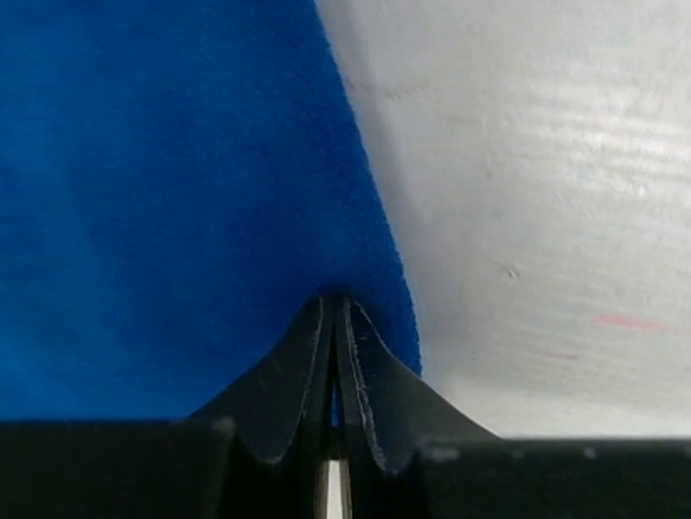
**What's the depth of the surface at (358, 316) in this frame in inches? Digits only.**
5.1

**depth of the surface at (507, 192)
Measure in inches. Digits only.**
5.3

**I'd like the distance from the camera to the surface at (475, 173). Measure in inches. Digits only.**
5.3

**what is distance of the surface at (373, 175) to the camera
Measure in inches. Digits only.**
5.4

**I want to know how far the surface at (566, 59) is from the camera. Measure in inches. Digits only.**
4.7

